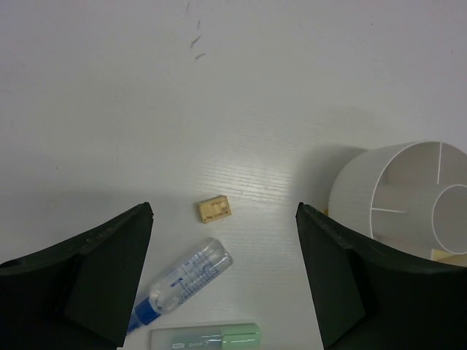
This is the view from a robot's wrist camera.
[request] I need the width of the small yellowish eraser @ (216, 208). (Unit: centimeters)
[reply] That'd be about 2.2 cm.
